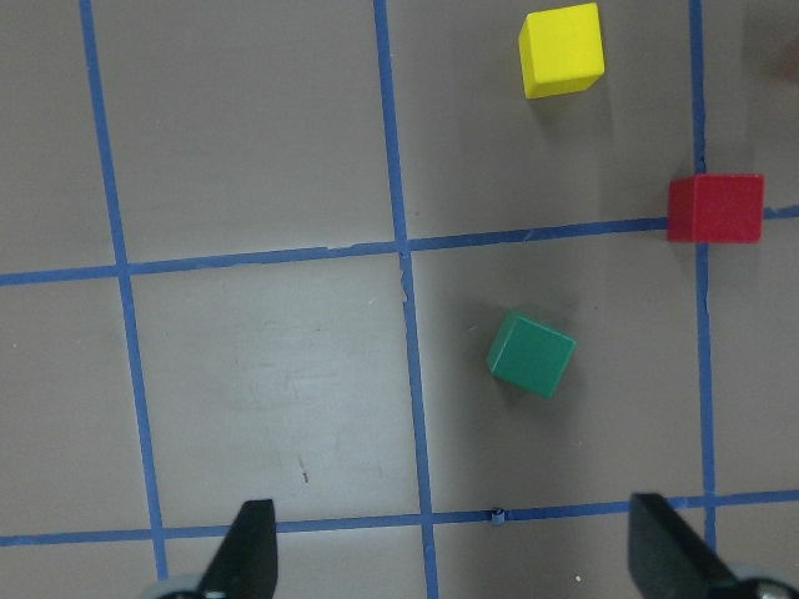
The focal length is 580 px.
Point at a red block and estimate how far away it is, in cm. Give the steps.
Location: (714, 209)
Opposite edges: (715, 175), (715, 241)
Size in pixels = 241 - 175 = 66 px
Real size: about 4.7 cm
Distance = focal length * real size / size in pixels = 580 * 4.7 / 66 = 41.3 cm
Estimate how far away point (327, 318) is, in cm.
48.8
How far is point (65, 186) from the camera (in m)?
0.48
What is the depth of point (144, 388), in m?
0.50
